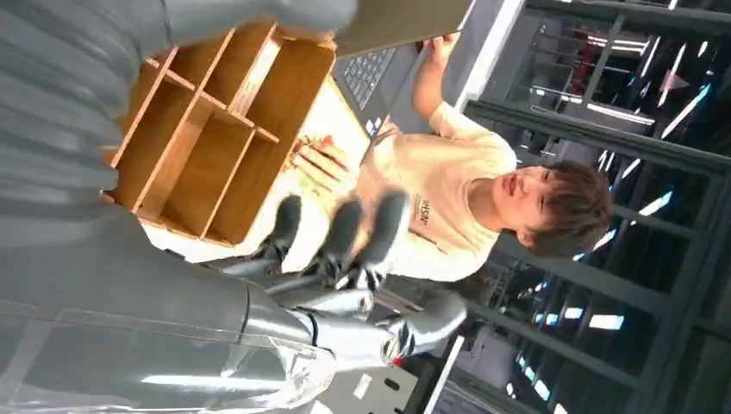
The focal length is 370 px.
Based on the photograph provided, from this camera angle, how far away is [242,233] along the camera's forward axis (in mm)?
313
